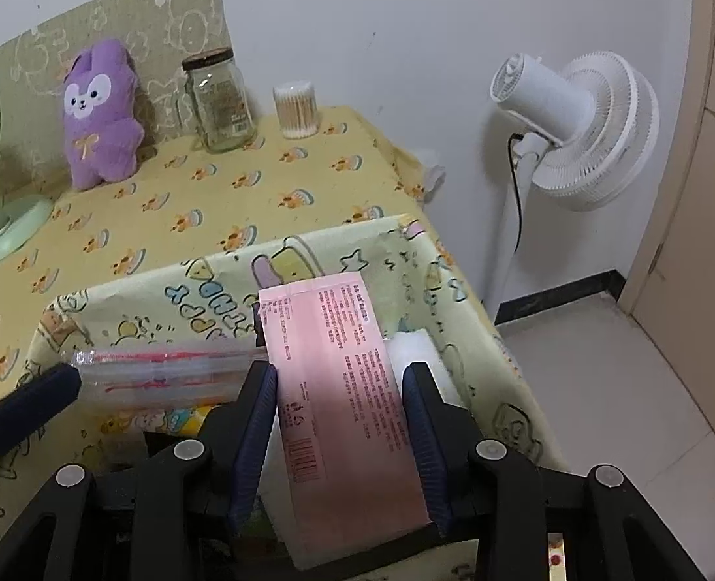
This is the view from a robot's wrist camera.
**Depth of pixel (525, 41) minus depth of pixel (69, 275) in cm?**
The front-to-back separation from pixel (69, 275) back to pixel (525, 41) is 25.7 cm.

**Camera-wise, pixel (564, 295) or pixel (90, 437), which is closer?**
Of pixel (564, 295) and pixel (90, 437), the shallower in depth is pixel (90, 437).

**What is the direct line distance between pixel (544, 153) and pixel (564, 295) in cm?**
The distance from pixel (544, 153) to pixel (564, 295) is 71.4 cm.

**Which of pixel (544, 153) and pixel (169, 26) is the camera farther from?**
Comparing how far pixel (544, 153) and pixel (169, 26) are from the camera, the farther is pixel (544, 153).

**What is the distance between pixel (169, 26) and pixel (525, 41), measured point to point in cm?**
Measured point to point, pixel (169, 26) and pixel (525, 41) are 61.9 cm apart.

